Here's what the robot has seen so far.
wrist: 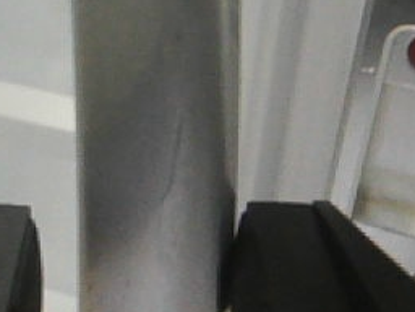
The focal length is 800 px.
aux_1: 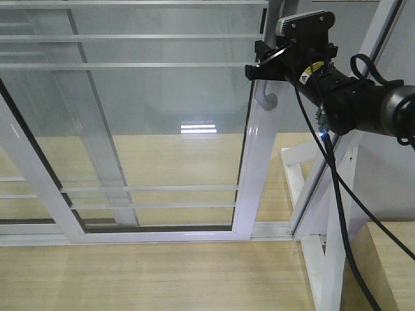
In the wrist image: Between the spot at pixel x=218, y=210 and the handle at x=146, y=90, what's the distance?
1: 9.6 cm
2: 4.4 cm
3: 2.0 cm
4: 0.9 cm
3
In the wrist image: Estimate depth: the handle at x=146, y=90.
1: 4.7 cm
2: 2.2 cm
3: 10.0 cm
3
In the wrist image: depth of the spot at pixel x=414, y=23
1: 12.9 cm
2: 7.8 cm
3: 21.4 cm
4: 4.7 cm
3
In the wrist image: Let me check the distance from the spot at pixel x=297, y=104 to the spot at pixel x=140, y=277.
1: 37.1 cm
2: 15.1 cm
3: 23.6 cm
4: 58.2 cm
2
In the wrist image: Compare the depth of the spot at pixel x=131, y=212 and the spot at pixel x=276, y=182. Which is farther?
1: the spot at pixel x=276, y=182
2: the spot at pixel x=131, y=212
1
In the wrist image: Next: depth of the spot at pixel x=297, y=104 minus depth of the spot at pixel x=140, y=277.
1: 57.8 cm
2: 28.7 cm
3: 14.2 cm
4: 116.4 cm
3
